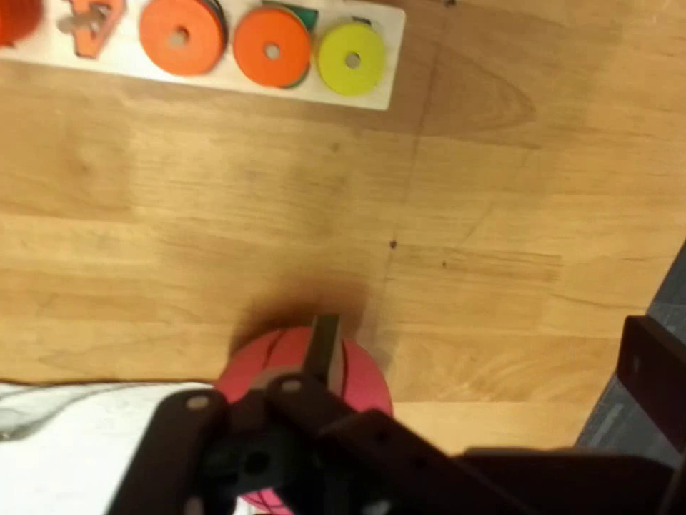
The spot at (404, 329) lies at a distance from the ball @ (369, 378) of about 7.6 cm.
As far as I can tell, the ball @ (369, 378) is 33.3 cm from the camera.
When the spot at (58, 119) and the spot at (234, 260) are compared by distance to the camera, the closer is the spot at (58, 119).
From where the picture was taken, the spot at (229, 270) is about 35.5 cm away.
Along the camera's viewing axis, the spot at (592, 272) is 39.1 cm out.
The spot at (404, 329) lies at roughly 39.9 cm from the camera.
Relative to the camera, the spot at (270, 345) sits at a depth of 33.8 cm.
